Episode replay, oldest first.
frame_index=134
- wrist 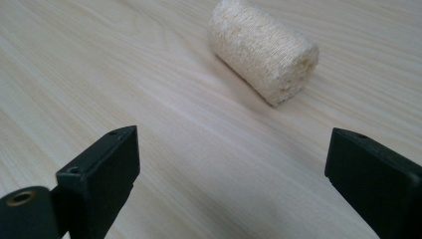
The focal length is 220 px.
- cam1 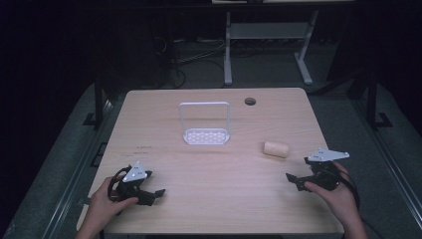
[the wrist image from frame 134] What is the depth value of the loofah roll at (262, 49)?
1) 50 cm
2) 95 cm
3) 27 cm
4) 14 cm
4
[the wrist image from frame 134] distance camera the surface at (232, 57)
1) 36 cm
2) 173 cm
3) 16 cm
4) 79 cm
3
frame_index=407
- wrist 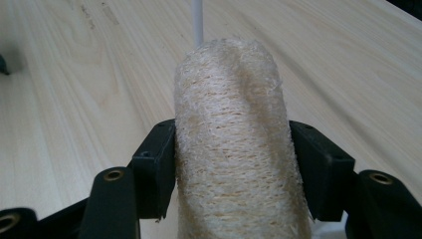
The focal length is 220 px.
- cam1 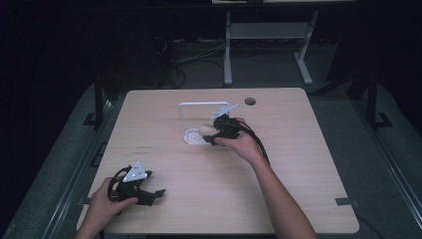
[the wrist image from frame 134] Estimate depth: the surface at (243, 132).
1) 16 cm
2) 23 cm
1
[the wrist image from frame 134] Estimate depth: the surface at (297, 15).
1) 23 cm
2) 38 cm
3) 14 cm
1
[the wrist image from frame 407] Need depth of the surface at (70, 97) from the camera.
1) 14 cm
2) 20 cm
2
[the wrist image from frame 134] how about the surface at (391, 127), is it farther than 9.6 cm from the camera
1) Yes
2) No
1
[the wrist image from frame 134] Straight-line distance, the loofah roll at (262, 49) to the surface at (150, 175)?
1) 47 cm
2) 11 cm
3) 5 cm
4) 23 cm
2
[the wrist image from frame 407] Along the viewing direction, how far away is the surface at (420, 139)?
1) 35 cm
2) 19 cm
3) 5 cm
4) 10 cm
2
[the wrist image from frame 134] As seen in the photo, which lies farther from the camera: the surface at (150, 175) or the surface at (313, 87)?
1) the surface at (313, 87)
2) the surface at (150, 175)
1
